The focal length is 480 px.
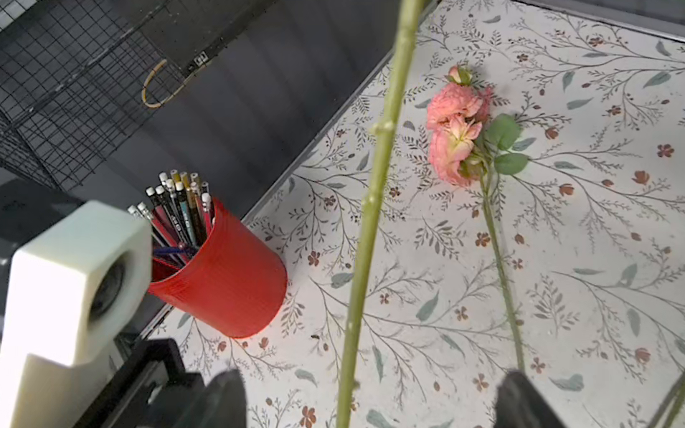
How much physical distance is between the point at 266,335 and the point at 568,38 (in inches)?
20.62

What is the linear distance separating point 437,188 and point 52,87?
434 mm

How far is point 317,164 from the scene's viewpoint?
2.265 feet

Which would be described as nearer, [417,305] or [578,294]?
[578,294]

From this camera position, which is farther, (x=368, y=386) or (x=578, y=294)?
(x=368, y=386)

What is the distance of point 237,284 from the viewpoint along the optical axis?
0.54 metres

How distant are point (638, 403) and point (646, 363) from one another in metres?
0.03

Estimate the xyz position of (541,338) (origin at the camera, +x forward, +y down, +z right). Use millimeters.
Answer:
(471, 107, 188)

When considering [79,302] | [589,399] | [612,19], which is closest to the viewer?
[79,302]

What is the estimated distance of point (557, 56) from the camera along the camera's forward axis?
23.65 inches

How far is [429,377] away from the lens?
1.644 feet

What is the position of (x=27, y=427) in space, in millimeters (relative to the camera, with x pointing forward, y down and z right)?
(154, 55, -88)

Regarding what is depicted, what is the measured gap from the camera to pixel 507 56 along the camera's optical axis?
0.64 metres

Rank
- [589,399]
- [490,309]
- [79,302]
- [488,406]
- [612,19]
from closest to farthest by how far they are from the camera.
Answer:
[79,302] → [589,399] → [488,406] → [490,309] → [612,19]

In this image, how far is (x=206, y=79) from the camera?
2.013ft

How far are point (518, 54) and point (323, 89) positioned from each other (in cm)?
29.8

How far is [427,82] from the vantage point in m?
0.68

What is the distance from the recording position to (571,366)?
0.45 m

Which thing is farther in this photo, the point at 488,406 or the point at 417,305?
the point at 417,305

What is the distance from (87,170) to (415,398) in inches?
16.76

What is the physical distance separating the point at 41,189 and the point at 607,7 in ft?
2.33

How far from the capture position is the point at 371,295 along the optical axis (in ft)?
1.85

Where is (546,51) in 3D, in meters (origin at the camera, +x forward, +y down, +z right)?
(0.611, -0.204, 0.276)
